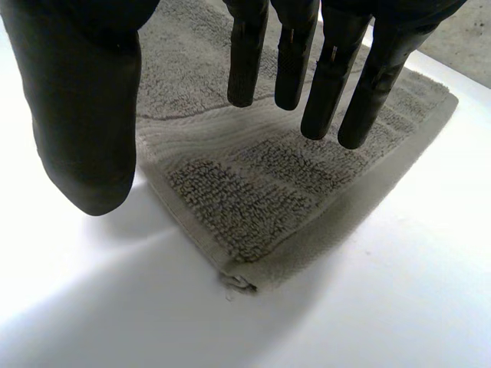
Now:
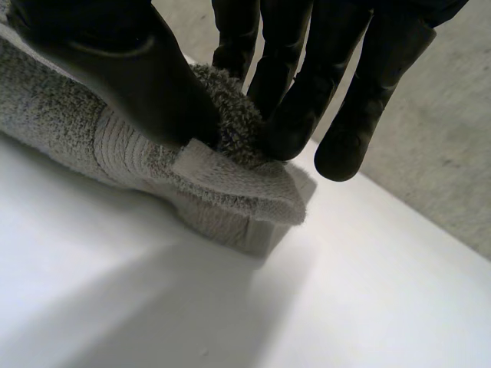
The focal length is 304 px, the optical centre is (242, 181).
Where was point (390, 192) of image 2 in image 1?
out of view
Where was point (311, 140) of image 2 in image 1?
[432, 58]
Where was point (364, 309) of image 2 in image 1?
out of view
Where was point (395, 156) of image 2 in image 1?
out of view
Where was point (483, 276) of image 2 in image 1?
out of view
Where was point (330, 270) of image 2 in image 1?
[488, 173]
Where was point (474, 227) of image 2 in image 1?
out of view
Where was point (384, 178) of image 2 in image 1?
out of view
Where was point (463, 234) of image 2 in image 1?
out of view
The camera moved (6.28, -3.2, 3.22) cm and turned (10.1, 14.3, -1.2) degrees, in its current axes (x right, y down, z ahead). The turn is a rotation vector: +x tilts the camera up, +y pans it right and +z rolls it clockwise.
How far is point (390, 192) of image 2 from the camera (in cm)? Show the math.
Same point in image 1: out of view, so can't triangulate
Estimated depth ≈ 60.8 cm
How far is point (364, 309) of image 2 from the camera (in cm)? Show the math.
Same point in image 1: out of view, so can't triangulate
Estimated depth ≈ 24.0 cm
